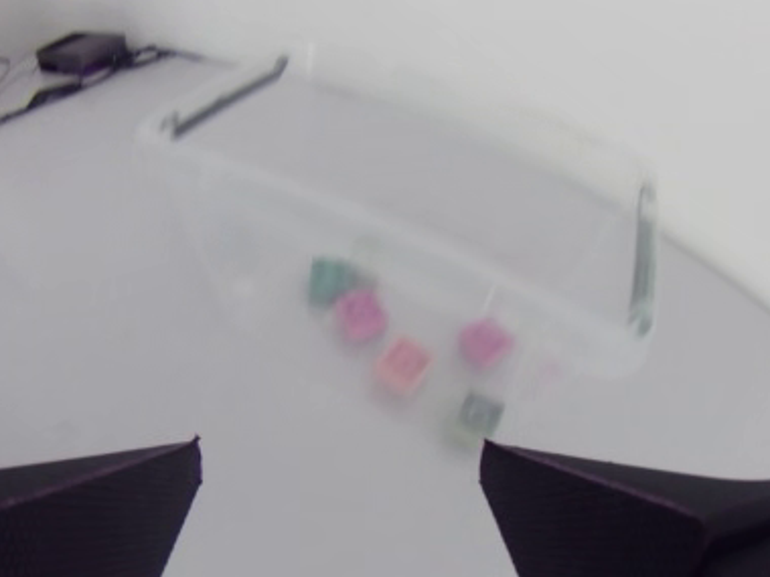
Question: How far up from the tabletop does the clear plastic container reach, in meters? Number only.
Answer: 0.179

